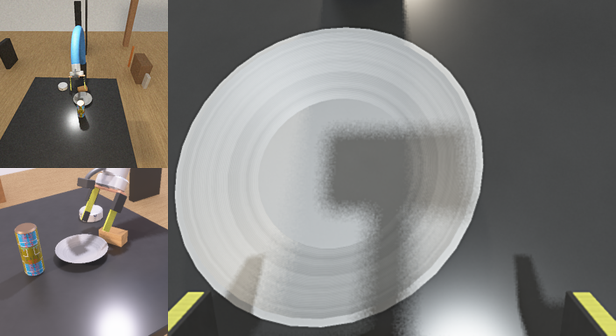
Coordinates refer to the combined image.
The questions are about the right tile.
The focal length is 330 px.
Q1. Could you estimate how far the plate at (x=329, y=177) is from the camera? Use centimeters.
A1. Roughly 17.8 centimeters from the viewpoint.

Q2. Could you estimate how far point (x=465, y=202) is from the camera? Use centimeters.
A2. Roughly 14.7 centimeters from the viewpoint.

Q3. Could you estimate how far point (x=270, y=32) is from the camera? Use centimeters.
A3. Roughly 22.2 centimeters from the viewpoint.

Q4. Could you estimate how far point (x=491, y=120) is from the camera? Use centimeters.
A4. Roughly 18.2 centimeters from the viewpoint.

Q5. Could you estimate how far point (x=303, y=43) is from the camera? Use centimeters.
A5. Roughly 18.7 centimeters from the viewpoint.

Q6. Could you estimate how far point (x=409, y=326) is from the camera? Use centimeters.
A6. Roughly 15.4 centimeters from the viewpoint.

